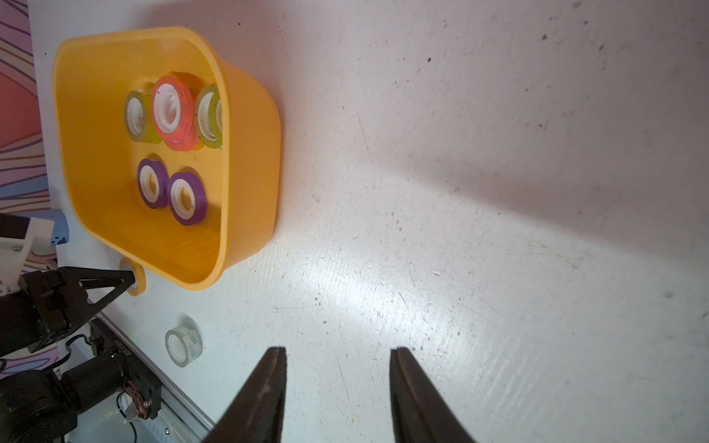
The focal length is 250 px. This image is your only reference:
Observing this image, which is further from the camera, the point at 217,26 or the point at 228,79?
the point at 217,26

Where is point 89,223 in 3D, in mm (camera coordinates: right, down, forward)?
(-270, 2, 262)

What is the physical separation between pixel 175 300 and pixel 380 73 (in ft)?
1.124

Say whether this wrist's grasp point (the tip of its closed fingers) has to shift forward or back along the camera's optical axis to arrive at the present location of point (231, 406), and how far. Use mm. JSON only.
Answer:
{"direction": "back", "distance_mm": 28}

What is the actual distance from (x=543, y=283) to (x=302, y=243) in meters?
0.168

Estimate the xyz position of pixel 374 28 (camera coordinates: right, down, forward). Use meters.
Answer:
(0.020, -0.117, 0.162)

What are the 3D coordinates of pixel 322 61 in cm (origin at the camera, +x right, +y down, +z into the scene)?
(-1.7, -10.9, 18.1)

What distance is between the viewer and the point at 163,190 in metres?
0.279

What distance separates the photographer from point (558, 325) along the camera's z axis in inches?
5.61

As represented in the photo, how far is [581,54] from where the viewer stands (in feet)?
0.400

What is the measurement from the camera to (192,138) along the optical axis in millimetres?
233

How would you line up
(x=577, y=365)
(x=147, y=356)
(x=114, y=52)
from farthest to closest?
(x=147, y=356) > (x=114, y=52) > (x=577, y=365)

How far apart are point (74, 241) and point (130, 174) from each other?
26.4cm

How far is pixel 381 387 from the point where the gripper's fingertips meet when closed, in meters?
0.134

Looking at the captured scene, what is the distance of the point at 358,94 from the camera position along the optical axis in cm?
17.3

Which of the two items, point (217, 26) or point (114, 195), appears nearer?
point (217, 26)

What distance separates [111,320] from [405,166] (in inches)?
21.19

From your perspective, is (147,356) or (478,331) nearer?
(478,331)

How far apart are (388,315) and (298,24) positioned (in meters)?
0.214

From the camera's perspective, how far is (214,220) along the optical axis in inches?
10.22

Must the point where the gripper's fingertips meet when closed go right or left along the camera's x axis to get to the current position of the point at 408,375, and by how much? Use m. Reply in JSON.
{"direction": "right", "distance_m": 0.019}

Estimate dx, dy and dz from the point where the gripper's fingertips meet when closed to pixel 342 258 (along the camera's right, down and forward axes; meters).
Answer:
(-0.003, -0.023, 0.104)

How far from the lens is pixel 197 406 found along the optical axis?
13.27 inches

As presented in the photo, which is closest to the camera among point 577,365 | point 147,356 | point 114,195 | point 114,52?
point 577,365

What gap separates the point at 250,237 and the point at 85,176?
0.242 meters

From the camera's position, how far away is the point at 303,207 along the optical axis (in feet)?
0.684

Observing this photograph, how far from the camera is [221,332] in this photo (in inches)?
11.29
